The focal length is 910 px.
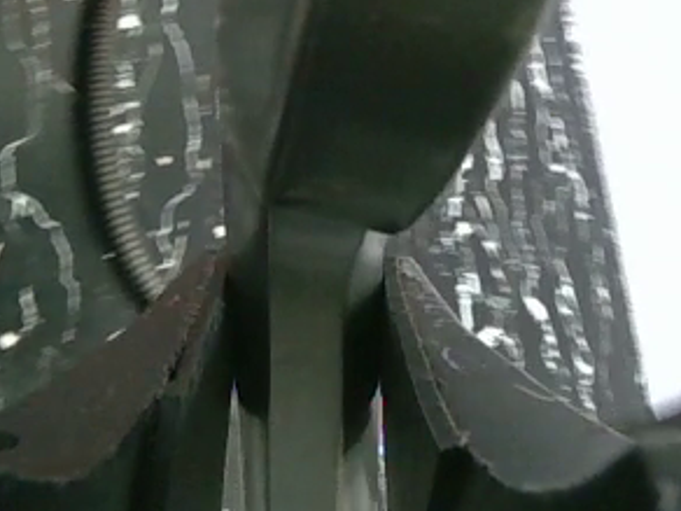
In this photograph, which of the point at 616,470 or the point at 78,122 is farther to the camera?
the point at 78,122

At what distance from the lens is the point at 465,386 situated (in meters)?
0.09

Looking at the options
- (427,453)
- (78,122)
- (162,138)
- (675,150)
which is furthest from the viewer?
(675,150)

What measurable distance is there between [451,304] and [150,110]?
26.5cm

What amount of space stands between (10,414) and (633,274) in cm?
85.8

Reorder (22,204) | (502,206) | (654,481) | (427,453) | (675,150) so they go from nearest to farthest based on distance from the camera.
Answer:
(654,481), (427,453), (22,204), (502,206), (675,150)

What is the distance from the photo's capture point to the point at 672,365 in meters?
0.88

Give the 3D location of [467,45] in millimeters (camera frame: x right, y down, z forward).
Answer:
(13, -21, 89)

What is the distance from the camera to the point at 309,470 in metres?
0.13

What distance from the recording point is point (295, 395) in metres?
0.13

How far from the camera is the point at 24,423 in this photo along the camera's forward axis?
79 mm

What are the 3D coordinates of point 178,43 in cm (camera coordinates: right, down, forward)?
(-8.7, -11.4, 47.9)

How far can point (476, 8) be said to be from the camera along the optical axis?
8.6cm

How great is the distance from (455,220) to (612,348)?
0.780 feet

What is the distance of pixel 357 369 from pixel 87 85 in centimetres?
33.3

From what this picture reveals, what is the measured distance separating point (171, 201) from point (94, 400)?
0.37 metres

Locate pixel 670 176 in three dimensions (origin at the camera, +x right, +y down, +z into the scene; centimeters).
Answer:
(32.5, -7.9, 90.0)

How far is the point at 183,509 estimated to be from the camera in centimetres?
9.0

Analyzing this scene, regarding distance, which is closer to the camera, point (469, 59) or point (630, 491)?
point (630, 491)

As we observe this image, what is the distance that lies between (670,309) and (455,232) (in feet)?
1.12

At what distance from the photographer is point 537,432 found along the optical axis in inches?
3.11

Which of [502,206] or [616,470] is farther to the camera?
[502,206]

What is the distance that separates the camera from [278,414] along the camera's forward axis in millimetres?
127
